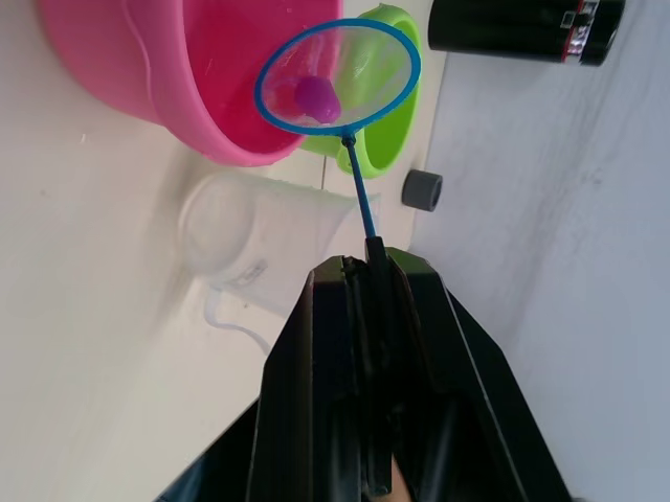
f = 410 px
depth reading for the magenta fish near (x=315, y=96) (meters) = 0.171
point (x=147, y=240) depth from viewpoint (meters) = 0.249
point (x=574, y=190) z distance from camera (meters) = 0.667
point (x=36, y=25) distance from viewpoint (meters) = 0.157
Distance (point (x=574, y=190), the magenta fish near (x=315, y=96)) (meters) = 0.640
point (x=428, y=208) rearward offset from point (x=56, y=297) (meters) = 0.479
